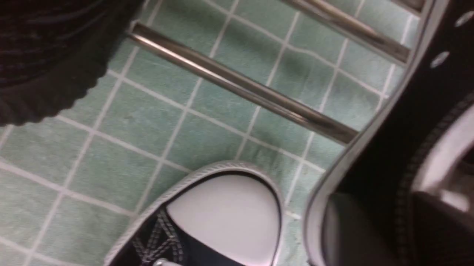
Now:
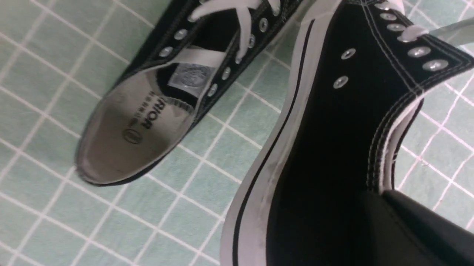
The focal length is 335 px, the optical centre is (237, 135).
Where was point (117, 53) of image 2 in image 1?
out of view
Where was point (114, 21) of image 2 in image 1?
out of view
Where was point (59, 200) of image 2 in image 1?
out of view
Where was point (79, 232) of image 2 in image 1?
out of view
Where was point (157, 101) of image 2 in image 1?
out of view
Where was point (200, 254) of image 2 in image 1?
out of view
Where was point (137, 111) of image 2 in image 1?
out of view
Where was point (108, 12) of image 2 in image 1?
out of view
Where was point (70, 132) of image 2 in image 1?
out of view
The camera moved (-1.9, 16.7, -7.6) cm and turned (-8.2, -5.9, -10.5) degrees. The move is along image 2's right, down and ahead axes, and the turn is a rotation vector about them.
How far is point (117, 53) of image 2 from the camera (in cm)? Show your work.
Same point in image 1: out of view, so can't triangulate
Depth ≈ 30.2 cm
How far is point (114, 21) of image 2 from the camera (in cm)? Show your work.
Same point in image 1: out of view, so can't triangulate
Depth ≈ 30.0 cm
